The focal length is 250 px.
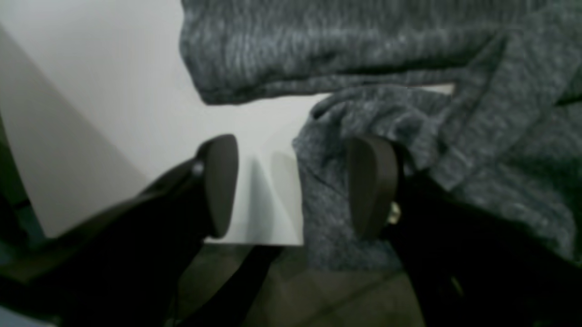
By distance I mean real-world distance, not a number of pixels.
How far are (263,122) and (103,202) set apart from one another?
143 millimetres

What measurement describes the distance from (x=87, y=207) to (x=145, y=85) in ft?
0.39

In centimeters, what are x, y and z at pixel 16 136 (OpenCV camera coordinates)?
(-21.6, -2.3, 18.6)

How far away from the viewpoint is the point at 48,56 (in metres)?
0.15

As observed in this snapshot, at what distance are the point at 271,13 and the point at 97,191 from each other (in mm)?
171

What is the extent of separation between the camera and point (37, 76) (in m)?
0.16

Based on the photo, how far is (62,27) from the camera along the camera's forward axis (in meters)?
0.14

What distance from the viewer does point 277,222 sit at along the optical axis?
0.473ft

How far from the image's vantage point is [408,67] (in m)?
0.11

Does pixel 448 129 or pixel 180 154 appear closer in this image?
pixel 448 129

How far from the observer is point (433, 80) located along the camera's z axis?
109 mm

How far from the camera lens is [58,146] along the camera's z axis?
174 millimetres

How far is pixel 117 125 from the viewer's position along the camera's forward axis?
0.498ft

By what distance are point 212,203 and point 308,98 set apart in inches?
2.62

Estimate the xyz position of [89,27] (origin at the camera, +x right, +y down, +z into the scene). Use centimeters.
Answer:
(-11.5, -7.7, 13.6)

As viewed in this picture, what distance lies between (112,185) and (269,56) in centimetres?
14.3

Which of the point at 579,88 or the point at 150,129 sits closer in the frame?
the point at 579,88

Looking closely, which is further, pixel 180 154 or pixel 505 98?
pixel 180 154

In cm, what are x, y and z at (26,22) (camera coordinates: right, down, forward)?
(-16.8, -9.0, 14.9)

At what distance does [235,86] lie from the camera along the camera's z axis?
124 mm

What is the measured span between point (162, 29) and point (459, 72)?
142mm
